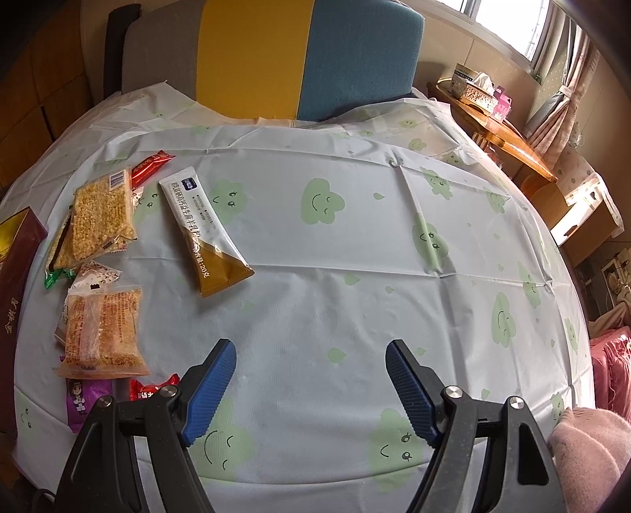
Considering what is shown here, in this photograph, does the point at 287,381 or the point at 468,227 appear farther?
the point at 468,227

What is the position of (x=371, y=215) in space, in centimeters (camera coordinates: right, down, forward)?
(6.4, -6.2, 24.0)

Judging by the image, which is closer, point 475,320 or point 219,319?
point 219,319

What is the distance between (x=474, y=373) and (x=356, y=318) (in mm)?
124

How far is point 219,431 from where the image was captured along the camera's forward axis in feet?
0.416

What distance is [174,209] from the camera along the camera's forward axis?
0.673ft

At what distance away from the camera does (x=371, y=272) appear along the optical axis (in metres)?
0.206

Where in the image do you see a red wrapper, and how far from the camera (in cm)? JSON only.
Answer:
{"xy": [152, 166], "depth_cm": 22.7}

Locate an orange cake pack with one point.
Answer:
(103, 332)

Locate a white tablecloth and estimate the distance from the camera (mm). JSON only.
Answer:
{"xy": [355, 257], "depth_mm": 212}

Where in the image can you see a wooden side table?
(501,130)

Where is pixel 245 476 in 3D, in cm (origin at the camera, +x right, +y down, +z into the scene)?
(-4.1, 13.0, 11.2)

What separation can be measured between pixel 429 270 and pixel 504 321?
4.41 inches

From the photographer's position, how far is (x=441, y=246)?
0.233 metres

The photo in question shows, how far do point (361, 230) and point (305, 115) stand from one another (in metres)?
0.688

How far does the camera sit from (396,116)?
0.577m

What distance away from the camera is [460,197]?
11.29 inches

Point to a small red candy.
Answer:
[152, 389]

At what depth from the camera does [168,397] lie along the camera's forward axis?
0.065 m

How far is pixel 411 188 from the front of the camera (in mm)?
272

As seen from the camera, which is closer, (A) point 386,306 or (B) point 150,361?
(B) point 150,361

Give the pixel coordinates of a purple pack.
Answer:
(85, 399)
